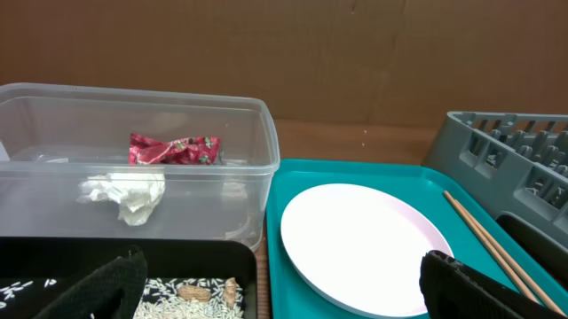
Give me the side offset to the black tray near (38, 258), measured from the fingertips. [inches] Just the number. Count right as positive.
-8.1
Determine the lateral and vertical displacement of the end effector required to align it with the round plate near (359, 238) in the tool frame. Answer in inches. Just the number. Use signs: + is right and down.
[3.4, 6.1]
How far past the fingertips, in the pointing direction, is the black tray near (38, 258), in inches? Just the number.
4.2
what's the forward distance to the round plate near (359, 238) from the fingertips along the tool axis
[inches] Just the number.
7.4
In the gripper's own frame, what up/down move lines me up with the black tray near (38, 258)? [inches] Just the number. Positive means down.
4.2
